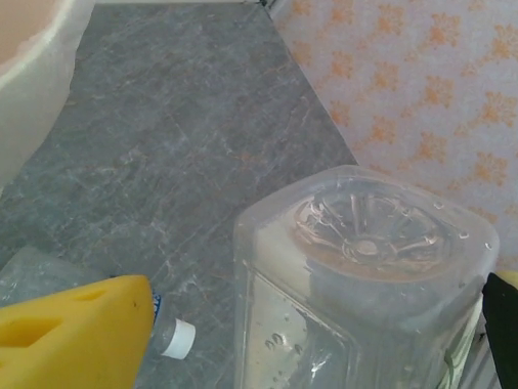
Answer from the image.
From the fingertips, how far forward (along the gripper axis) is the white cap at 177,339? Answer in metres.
0.174
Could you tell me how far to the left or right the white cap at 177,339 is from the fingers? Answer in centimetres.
12.2 to the left
